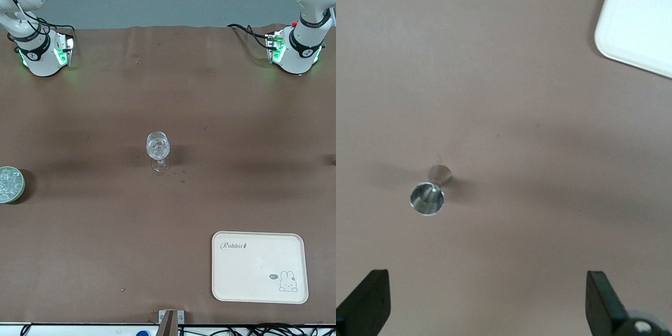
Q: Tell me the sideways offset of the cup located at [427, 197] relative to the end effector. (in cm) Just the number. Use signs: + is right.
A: -10.5
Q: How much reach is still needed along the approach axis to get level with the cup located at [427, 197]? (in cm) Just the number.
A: 31.1
